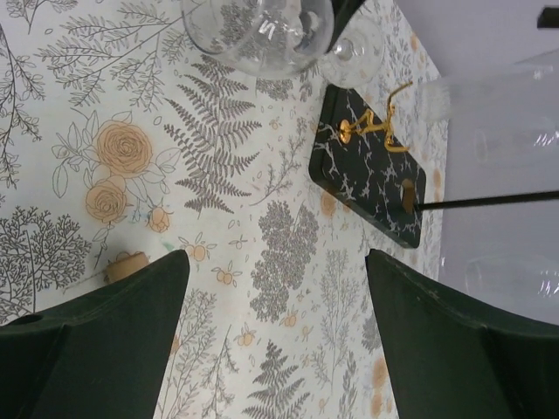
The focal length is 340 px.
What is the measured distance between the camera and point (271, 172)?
34.8 cm

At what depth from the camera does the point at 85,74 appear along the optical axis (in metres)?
0.230

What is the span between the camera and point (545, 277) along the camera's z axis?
544 millimetres

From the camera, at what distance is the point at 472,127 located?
2.324 ft

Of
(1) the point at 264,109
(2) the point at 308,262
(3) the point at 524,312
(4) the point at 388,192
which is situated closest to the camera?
(1) the point at 264,109

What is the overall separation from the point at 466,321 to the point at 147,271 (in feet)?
0.306

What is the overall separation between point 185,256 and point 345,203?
0.307 m

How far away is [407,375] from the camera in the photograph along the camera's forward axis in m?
0.102

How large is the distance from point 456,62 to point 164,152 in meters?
0.706

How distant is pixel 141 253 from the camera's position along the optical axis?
229mm

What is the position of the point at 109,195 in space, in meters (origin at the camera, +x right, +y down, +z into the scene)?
(-0.118, -0.012, 0.236)

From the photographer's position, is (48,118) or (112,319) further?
(48,118)

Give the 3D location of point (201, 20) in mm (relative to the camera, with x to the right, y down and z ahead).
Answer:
(-67, -165, 291)

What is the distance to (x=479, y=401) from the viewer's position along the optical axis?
2.68 inches

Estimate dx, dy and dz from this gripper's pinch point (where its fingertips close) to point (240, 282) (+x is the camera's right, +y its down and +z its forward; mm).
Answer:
(-34, 43, 162)

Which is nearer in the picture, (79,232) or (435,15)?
(79,232)

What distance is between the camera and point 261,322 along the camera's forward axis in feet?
1.067

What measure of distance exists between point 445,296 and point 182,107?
0.825ft

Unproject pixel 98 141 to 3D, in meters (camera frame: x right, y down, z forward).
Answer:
(-0.124, -0.049, 0.233)

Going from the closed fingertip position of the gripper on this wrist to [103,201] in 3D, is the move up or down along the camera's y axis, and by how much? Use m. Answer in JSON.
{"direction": "up", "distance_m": 0.027}

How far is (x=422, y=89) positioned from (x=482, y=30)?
161 mm

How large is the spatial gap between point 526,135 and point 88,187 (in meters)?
0.725

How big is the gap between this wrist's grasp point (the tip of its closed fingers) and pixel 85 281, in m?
0.147

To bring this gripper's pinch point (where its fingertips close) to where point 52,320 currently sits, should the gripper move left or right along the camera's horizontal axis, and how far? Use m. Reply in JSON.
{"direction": "left", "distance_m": 0.047}

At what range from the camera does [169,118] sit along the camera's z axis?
0.271 meters

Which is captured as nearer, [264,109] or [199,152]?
[199,152]

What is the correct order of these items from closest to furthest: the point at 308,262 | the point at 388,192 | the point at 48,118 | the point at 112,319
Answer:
the point at 112,319, the point at 48,118, the point at 308,262, the point at 388,192
